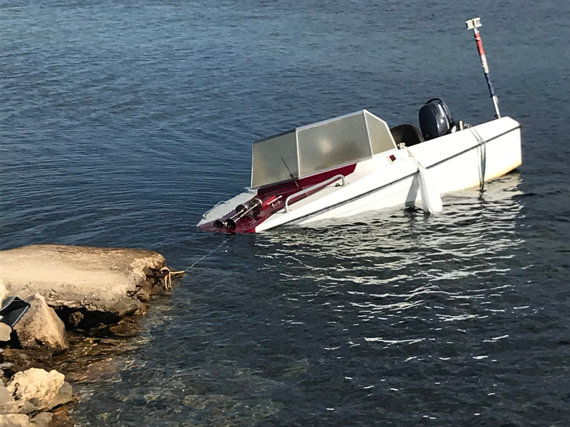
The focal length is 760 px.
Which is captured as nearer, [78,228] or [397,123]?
[78,228]

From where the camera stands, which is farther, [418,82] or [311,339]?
[418,82]

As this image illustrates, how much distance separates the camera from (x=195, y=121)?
24.7 meters

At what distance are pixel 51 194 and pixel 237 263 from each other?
6.14 meters

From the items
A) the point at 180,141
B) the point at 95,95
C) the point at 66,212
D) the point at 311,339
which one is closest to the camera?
the point at 311,339

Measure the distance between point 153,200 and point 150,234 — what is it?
2053 mm

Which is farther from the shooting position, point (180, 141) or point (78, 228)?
point (180, 141)

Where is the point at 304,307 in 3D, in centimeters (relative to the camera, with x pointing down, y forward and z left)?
(162, 1302, -33)

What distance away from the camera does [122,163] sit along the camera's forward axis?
20938mm

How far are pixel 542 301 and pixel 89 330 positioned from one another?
7593mm

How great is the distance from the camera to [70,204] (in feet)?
58.6

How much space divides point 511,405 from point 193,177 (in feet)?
38.1

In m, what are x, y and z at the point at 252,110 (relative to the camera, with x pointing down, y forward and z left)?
(-3.48, 25.67, 1.12)

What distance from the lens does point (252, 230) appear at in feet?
52.9

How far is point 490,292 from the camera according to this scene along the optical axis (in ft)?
43.7

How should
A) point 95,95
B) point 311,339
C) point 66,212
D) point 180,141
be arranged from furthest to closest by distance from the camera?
point 95,95 > point 180,141 > point 66,212 > point 311,339

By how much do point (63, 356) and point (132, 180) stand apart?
28.5ft

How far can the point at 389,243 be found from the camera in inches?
608

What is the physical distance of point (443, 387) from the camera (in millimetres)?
10570

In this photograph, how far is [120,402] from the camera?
10328mm

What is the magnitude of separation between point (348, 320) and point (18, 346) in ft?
17.0

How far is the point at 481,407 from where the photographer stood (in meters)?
10.1

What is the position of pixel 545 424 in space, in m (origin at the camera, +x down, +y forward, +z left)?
(2.71, 9.75, -3.36)
